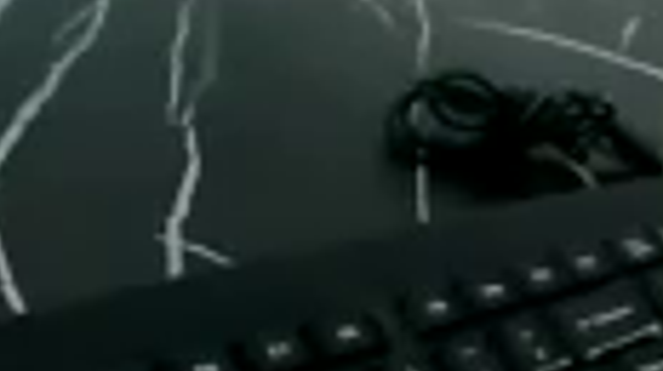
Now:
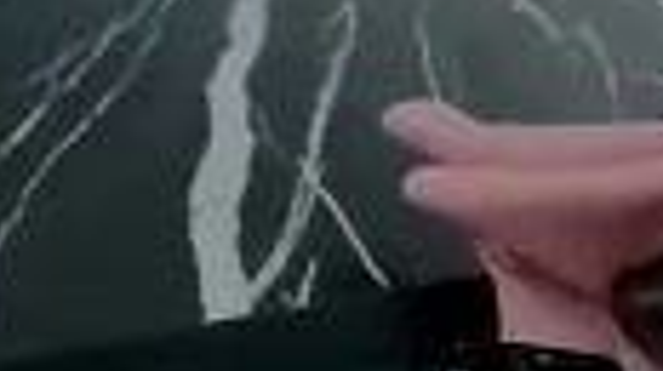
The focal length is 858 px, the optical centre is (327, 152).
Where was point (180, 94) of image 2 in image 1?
out of view
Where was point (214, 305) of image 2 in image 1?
out of view
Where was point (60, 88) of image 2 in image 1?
out of view
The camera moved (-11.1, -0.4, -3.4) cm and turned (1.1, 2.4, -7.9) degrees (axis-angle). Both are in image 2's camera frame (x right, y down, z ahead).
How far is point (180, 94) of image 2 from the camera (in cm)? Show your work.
In image 1: out of view, so can't triangulate
Estimated depth ≈ 28.7 cm
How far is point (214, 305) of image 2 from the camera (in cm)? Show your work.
In image 1: out of view, so can't triangulate
Estimated depth ≈ 21.8 cm
